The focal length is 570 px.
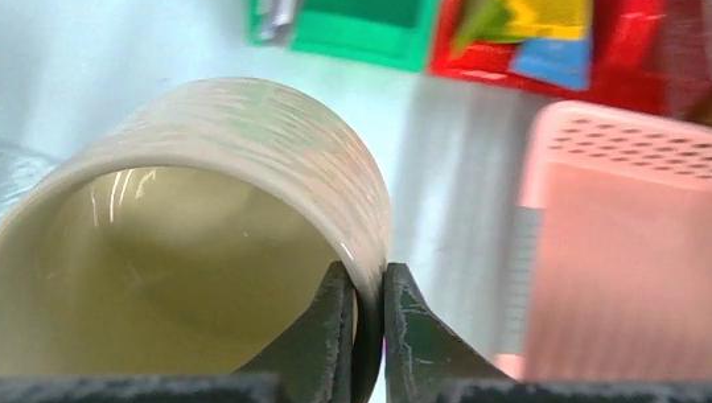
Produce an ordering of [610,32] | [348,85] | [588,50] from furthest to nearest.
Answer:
[348,85] > [588,50] > [610,32]

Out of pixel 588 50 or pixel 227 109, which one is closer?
pixel 227 109

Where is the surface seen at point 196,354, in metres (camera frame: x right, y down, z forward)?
(-0.046, 0.044, 0.165)

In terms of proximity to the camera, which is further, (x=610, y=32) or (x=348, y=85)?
(x=348, y=85)

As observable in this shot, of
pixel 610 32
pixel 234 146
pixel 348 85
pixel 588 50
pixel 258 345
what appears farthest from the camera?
pixel 348 85

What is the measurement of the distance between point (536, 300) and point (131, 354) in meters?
0.287

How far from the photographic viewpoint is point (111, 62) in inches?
16.35

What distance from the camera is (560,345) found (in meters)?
0.371

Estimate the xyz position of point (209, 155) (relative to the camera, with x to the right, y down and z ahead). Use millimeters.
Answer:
(-29, -9, 113)

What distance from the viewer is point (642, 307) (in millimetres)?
375

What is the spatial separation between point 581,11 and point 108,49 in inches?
12.82

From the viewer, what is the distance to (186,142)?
4.61 inches

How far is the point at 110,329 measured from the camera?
0.156 metres

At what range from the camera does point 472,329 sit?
376 mm

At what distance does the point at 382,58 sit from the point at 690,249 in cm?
24.9

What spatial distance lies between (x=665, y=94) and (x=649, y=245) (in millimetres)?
103

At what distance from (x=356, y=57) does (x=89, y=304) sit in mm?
271

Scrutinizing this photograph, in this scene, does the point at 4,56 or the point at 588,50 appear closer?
the point at 588,50

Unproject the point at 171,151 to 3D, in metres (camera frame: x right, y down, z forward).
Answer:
(-0.036, -0.010, 0.112)

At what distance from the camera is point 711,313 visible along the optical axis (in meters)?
0.373

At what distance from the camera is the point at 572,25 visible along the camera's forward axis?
0.341 m

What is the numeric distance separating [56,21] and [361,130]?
23.7cm

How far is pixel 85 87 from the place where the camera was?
41.2cm
